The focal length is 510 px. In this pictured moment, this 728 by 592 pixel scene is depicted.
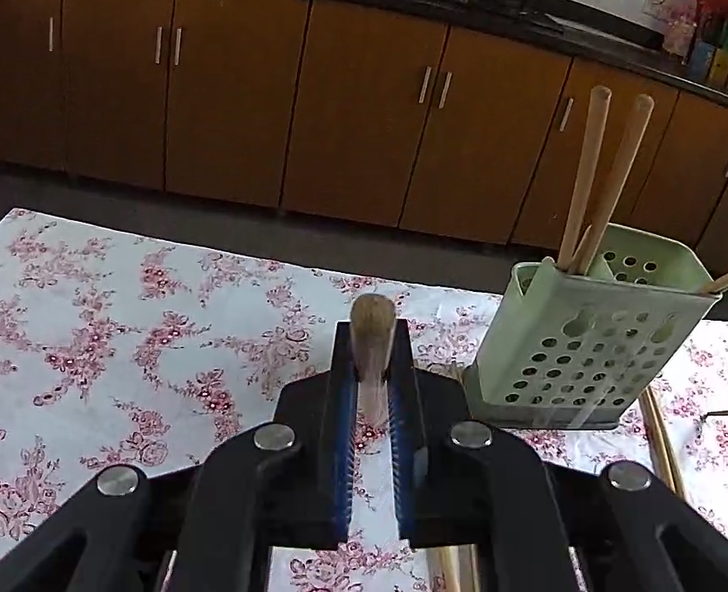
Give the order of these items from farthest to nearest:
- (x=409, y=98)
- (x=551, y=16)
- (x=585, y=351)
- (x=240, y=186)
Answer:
(x=551, y=16)
(x=240, y=186)
(x=409, y=98)
(x=585, y=351)

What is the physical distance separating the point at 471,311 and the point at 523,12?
1352 millimetres

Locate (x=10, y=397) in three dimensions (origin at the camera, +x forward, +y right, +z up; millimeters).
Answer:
(266, -225, -75)

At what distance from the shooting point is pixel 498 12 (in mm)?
1249

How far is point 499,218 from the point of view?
5.207 feet

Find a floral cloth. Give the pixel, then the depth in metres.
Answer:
[45, 375], 0.289 metres

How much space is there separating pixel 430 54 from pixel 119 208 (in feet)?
3.463

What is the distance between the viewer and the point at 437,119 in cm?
136.8

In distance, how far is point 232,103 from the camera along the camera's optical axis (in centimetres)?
132.4

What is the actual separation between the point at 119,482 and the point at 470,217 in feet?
5.201

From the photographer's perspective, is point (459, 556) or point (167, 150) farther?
point (167, 150)

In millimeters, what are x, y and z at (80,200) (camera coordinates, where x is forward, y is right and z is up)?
(1447, -922, 275)

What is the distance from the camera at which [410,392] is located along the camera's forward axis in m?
0.096

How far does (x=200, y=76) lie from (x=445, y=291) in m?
1.143

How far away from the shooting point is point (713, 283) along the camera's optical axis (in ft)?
0.866

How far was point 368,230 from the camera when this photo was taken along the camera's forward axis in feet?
5.469

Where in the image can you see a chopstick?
[373, 346]

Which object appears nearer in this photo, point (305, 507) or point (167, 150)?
point (305, 507)

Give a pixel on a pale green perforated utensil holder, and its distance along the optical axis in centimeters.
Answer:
(581, 334), 28.6 centimeters

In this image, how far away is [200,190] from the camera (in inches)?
59.52
